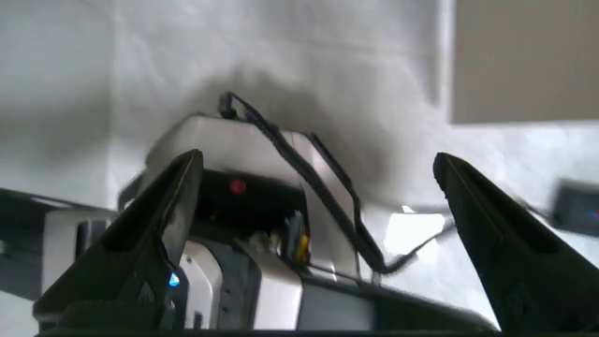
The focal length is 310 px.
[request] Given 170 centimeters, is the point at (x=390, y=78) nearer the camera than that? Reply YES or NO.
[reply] YES
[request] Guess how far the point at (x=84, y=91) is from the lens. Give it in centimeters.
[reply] 92.4 centimeters
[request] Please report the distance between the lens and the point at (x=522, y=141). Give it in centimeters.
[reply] 70.0 centimeters
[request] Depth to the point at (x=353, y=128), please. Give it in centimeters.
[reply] 78.1 centimeters
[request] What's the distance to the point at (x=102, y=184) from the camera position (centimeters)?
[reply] 101.2 centimeters
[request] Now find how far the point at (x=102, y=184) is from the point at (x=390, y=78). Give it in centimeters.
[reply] 95.2 centimeters
